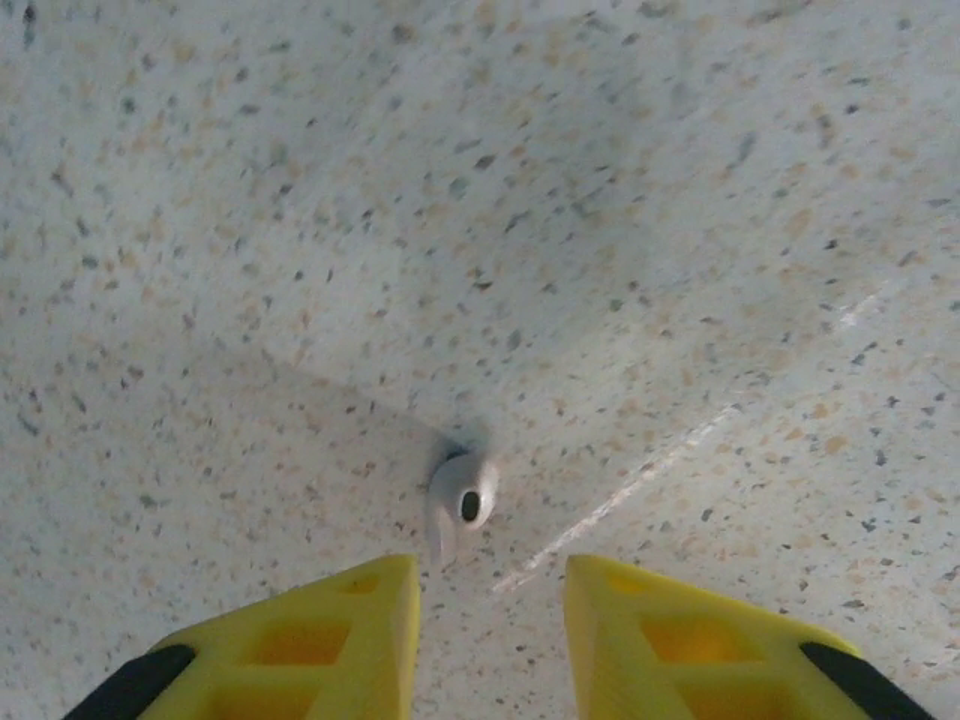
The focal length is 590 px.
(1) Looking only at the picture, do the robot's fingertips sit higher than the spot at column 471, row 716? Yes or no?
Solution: Yes
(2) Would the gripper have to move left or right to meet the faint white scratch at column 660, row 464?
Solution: Right
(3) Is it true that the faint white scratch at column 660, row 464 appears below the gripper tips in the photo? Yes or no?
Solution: No
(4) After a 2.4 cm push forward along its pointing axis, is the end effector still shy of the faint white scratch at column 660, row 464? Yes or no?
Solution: Yes
